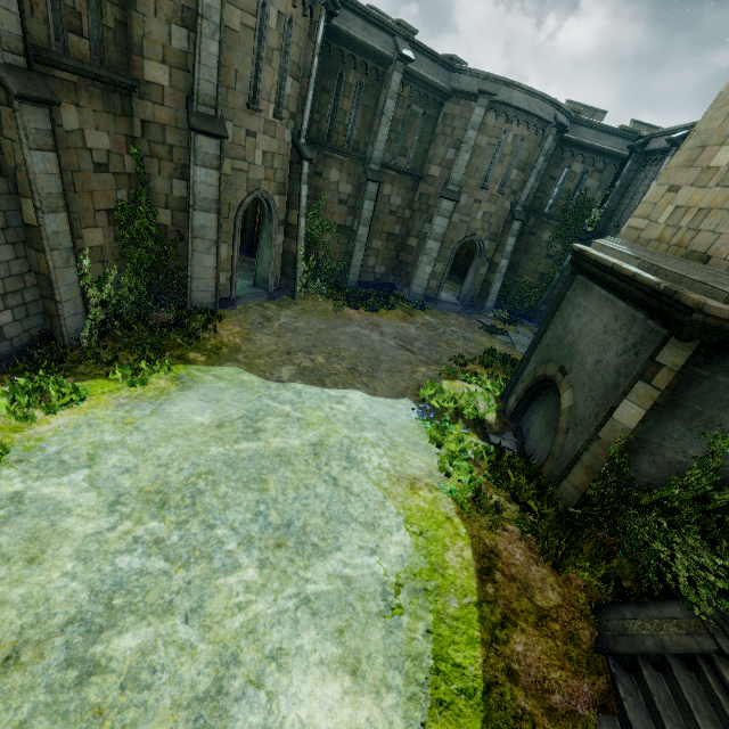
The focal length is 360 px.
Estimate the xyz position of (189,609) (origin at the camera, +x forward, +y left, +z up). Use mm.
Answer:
(4504, 2160, -3033)

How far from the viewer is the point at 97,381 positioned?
8.08 m

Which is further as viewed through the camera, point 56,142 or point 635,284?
point 56,142

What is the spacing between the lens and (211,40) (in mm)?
9289

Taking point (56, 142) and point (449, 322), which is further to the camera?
point (449, 322)

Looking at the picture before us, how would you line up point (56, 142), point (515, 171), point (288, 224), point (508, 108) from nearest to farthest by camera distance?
point (56, 142) → point (288, 224) → point (508, 108) → point (515, 171)

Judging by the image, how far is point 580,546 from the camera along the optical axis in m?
6.86

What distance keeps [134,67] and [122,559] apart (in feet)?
37.1

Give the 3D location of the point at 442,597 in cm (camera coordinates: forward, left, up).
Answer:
(550, -118, -352)

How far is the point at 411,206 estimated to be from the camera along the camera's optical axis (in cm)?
1912

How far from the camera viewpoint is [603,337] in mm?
7621

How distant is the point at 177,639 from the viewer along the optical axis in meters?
4.23

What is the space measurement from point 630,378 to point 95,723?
8.53m

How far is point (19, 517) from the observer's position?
4.88 meters

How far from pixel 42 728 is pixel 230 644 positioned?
1708mm

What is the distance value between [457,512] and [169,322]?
363 inches

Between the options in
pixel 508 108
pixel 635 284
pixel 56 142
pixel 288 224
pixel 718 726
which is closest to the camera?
pixel 718 726

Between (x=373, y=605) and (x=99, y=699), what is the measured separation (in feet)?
10.3

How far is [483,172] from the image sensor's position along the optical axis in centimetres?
1788

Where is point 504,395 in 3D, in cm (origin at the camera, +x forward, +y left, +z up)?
(1160, -444, -100)

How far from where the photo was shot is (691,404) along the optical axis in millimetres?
6074

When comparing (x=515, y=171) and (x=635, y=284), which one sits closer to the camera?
(x=635, y=284)

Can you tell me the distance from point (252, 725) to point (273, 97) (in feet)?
47.1
